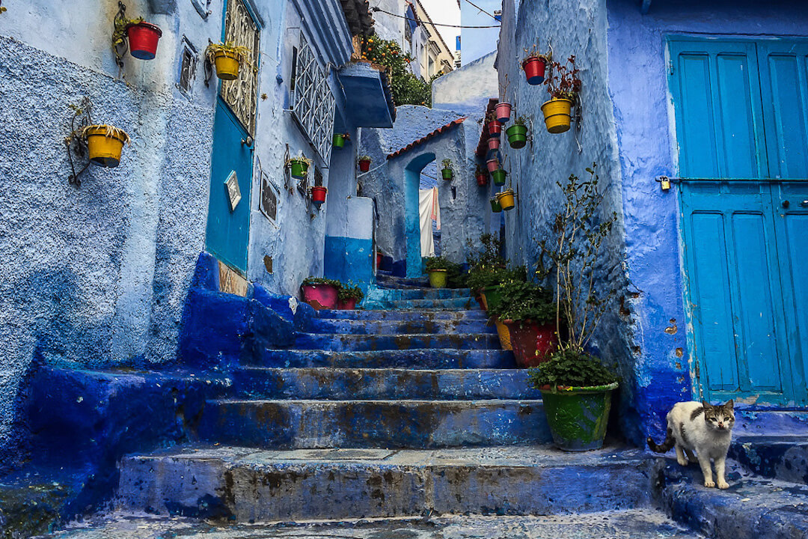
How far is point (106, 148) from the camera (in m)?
3.209
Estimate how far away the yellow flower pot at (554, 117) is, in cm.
455.5
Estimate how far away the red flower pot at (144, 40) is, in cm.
355.7
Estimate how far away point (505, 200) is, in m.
8.211
